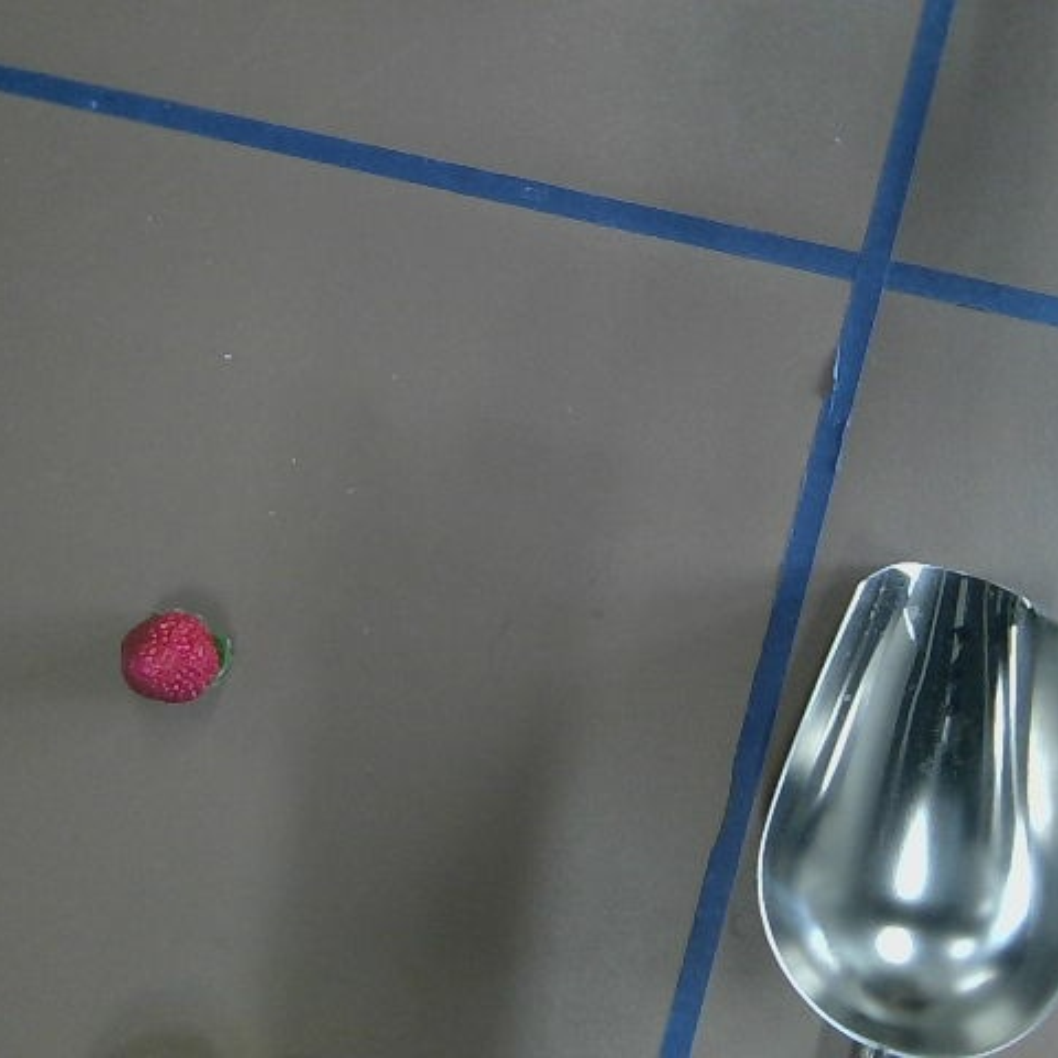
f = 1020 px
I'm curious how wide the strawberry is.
1.4 inches
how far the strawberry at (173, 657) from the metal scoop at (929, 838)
10.0 inches
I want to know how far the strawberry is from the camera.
13.4 inches
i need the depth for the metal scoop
12.9 inches
